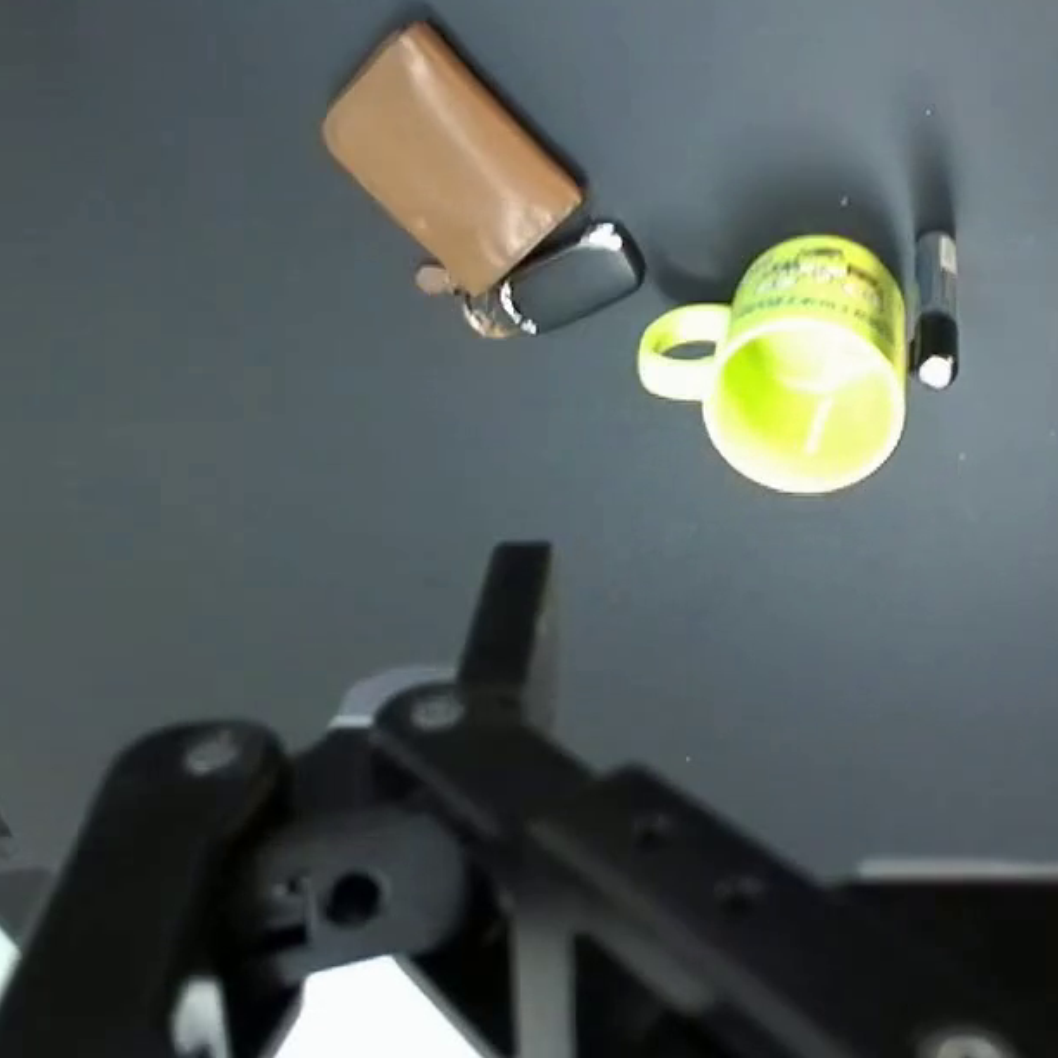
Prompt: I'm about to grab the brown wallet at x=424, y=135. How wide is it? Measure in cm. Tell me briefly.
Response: It's about 7.6 cm across.

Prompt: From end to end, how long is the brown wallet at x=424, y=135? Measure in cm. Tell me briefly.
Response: Somewhere around 11.1 cm.

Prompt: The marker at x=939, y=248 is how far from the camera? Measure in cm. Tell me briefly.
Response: Roughly 57.2 cm.

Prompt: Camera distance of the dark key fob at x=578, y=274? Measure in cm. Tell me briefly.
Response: Its depth is about 62.5 cm.

